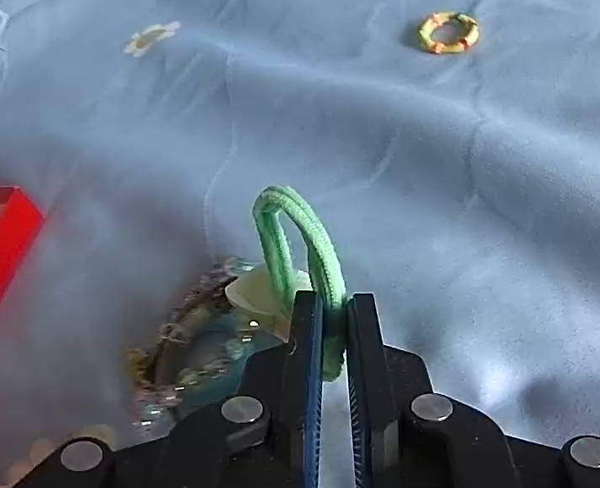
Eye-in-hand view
| depth of the spot at pixel [437, 375] | 14.7 centimeters. |
| measured depth of the spot at pixel [9, 59] | 44.0 centimeters. |
| direct distance the spot at pixel [139, 486]–the spot at pixel [437, 375] | 10.1 centimeters. |
| the spot at pixel [189, 131] z-depth | 25.9 centimeters. |
| Distance (the spot at pixel [189, 131], the spot at pixel [380, 78]) | 10.1 centimeters. |
